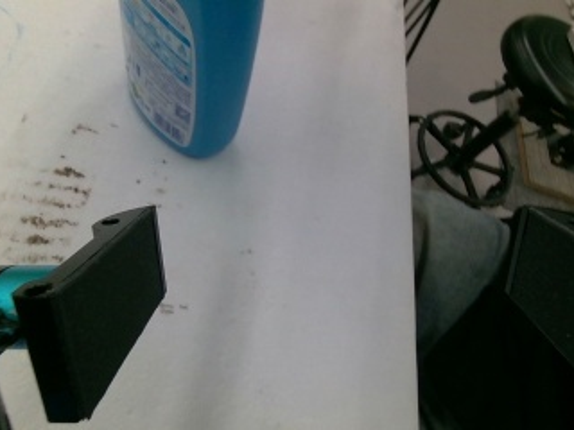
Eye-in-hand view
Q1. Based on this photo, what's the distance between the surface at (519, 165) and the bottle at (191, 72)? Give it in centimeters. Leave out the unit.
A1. 144.8

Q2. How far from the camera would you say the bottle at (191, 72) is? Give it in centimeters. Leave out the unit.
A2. 19.9

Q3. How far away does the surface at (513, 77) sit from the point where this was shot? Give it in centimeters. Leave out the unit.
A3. 79.5

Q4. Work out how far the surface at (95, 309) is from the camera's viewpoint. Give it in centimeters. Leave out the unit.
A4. 7.4

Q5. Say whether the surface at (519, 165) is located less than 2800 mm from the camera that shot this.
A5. yes

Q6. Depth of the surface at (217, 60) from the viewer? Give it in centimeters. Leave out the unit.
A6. 19.2

